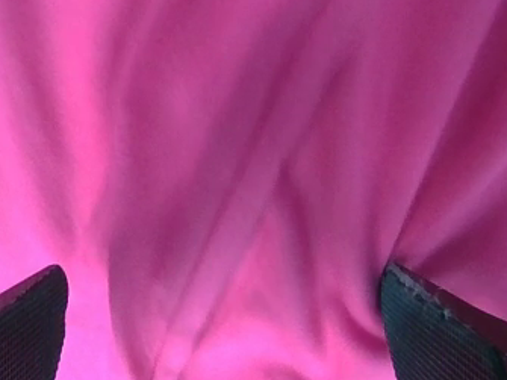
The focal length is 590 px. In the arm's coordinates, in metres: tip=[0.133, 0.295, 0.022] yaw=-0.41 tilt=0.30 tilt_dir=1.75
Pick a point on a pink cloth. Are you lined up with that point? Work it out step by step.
Pink cloth: at (241, 74)
Spot straight below the gripper: (228, 269)
Offset right in the image ≈ 0.002 m
Offset up in the image ≈ 0.053 m
Image right, in the arm's axes = (cos(yaw), sin(yaw)) = (cos(-0.41), sin(-0.41)) = (0.917, -0.399)
Image up, in the arm's axes = (-sin(yaw), cos(yaw)) = (0.399, 0.917)
Move = offset right * image right + offset up * image up = 0.002 * (0.917, -0.399) + 0.053 * (0.399, 0.917) = (0.023, 0.048) m
New position = tip + move = (0.133, 0.295) + (0.023, 0.048) = (0.156, 0.343) m
Length of the move = sqrt(0.023^2 + 0.048^2) = 0.053 m
Lined up (within 0.02 m)? 0.053 >= 0.02, so no
